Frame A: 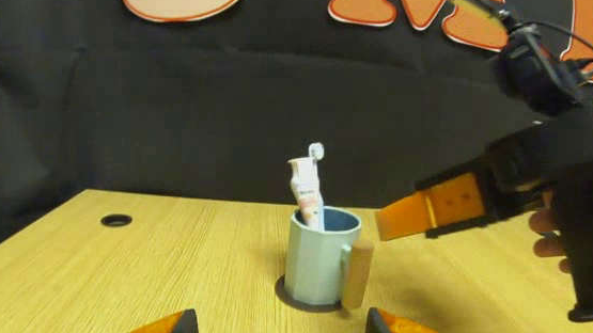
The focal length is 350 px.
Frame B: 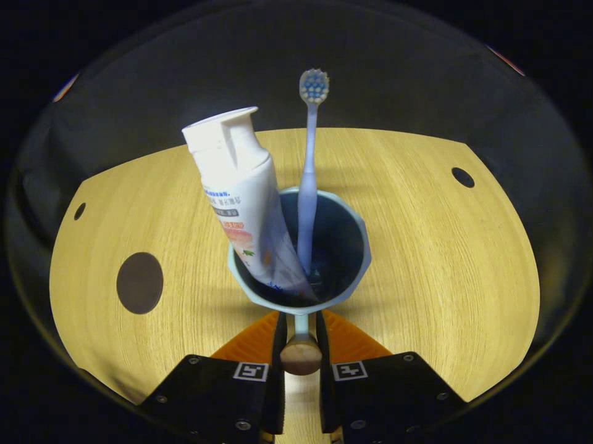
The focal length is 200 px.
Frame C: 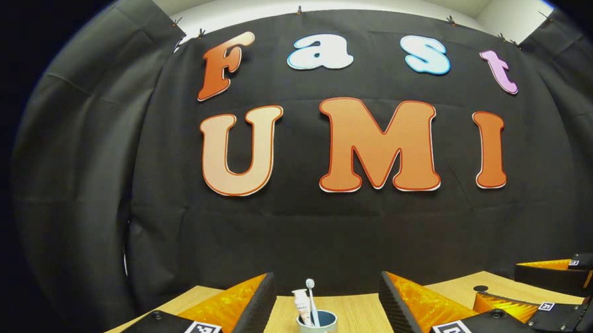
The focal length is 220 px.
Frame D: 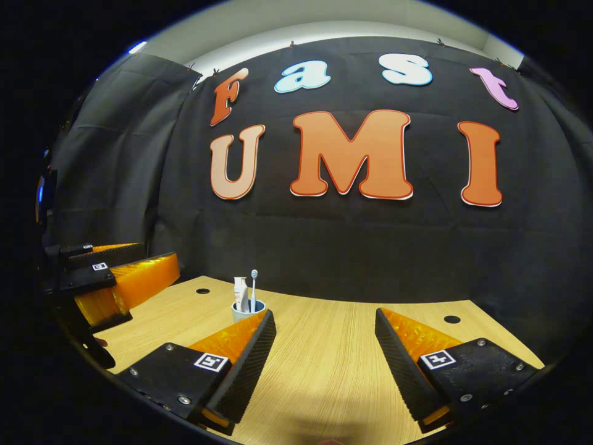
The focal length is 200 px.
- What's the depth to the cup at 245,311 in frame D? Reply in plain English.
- Around 37.6 cm.
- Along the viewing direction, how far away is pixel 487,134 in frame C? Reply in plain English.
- About 54.5 cm from the camera.
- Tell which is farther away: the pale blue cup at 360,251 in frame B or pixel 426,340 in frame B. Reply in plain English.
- That would be pixel 426,340 in frame B.
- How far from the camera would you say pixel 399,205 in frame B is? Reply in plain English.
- 24.4 cm from the camera.
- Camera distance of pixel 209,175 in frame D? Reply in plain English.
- Close to 80.1 cm.
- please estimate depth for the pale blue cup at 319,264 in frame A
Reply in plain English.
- Maybe 39.1 cm.
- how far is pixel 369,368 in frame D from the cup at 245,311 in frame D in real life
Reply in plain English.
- Just about 29.3 cm.
